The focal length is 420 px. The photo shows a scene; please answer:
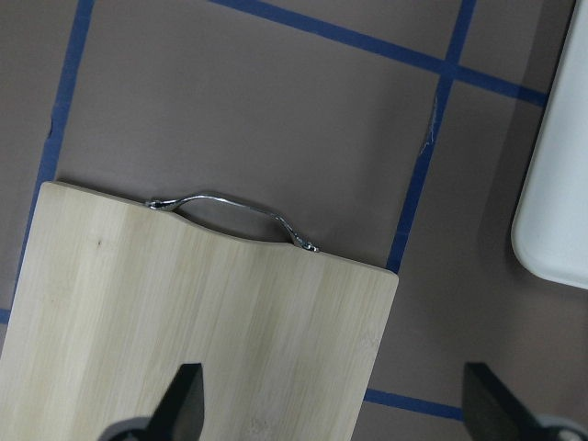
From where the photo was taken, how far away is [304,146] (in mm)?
289

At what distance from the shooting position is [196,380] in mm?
136

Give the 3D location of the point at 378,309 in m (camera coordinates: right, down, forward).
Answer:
(0.055, 0.062, 0.293)

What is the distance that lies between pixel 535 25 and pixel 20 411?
436 millimetres

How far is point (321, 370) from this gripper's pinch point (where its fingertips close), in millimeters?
141

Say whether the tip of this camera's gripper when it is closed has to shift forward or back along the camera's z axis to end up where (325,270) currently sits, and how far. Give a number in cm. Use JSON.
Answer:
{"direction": "forward", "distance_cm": 12.7}

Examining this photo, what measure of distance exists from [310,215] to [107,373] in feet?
0.558

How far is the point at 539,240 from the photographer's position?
1.009ft

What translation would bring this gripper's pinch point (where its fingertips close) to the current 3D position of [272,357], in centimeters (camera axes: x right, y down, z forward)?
(-2.9, 3.6, 12.9)

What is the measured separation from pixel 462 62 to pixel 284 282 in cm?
19.5

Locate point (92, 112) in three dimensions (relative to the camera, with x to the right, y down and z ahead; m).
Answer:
(-0.133, -0.069, 0.274)

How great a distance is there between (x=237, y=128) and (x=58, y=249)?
0.453ft

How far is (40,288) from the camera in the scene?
270 millimetres

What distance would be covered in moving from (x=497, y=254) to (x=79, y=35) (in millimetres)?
320

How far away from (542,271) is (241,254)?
0.705 ft

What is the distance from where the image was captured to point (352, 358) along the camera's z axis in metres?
0.295

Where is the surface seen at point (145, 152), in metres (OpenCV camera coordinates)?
(-0.100, -0.044, 0.279)

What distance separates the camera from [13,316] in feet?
0.886

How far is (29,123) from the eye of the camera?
0.889ft

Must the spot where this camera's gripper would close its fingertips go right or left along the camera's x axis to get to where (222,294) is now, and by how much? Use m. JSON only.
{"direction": "left", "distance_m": 0.062}

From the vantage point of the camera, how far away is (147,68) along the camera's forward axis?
27.5 centimetres

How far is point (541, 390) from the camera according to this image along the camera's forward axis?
0.321m

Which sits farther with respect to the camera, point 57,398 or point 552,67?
point 552,67

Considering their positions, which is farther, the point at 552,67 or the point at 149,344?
the point at 552,67
